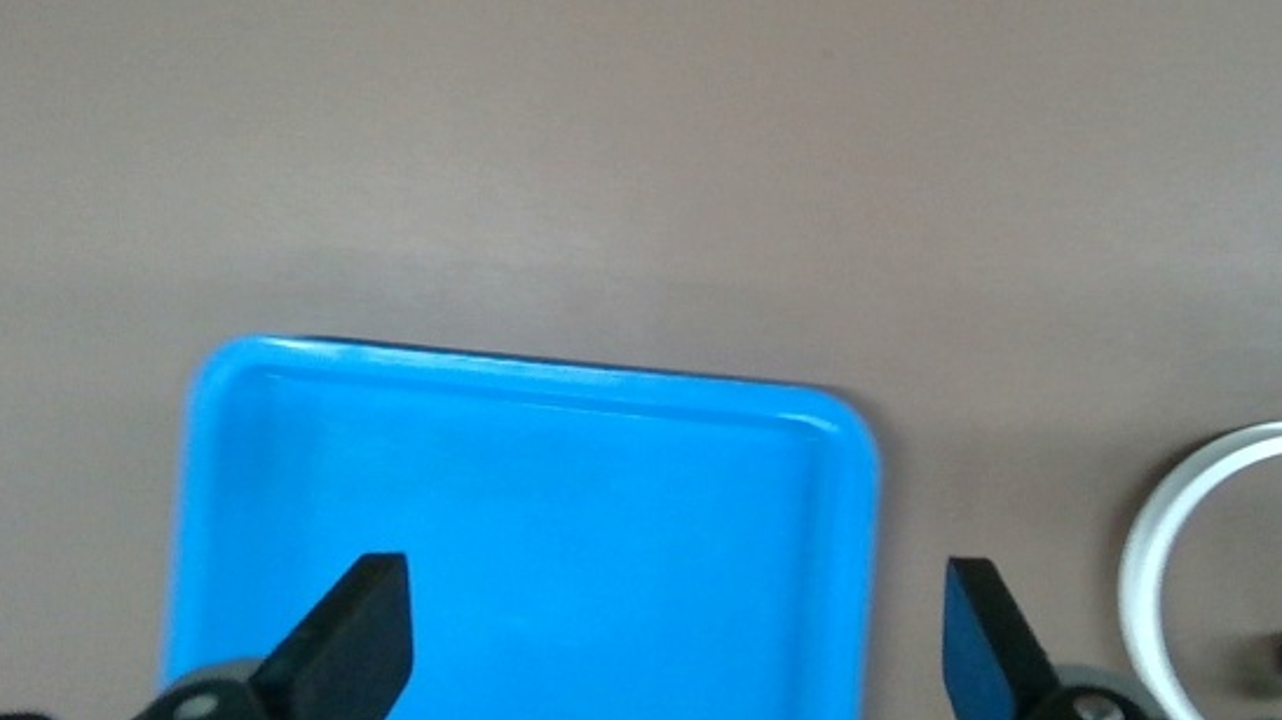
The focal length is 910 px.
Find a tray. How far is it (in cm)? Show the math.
Position in the image: (519, 512)
Edge pixels: (172, 562), (868, 626)
Apparent span = sqrt((868 - 172)**2 + (626 - 562)**2) = 699 px
Physical span ~ 33.8 cm
Depth = focal length * physical span / apparent span = 910 * 33.8 / 699 = 44.0 cm
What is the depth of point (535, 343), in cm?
45.0
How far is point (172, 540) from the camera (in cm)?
46.7
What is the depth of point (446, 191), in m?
0.457
